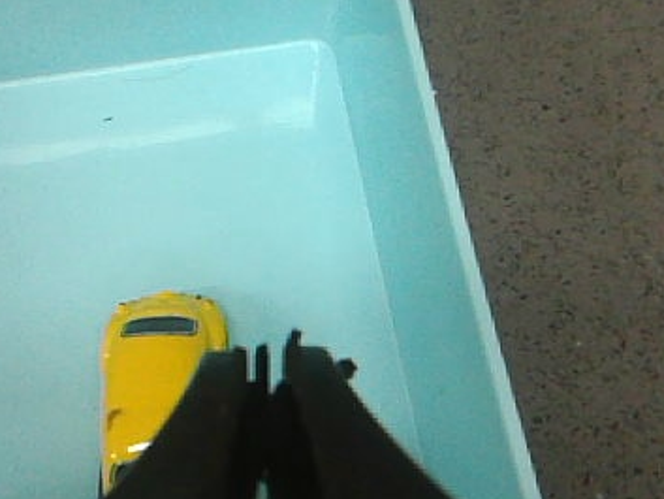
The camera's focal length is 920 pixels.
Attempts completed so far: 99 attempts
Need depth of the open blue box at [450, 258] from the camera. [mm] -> 281 millimeters
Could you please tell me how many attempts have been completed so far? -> 99 attempts
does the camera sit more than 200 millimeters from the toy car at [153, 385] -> Yep
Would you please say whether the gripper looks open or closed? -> Closed, or nearly so
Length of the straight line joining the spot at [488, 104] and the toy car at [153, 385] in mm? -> 192 millimeters
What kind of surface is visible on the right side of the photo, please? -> A brown speckled surface
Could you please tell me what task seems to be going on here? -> Picking up or placing a toy car
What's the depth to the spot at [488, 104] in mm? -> 405 millimeters
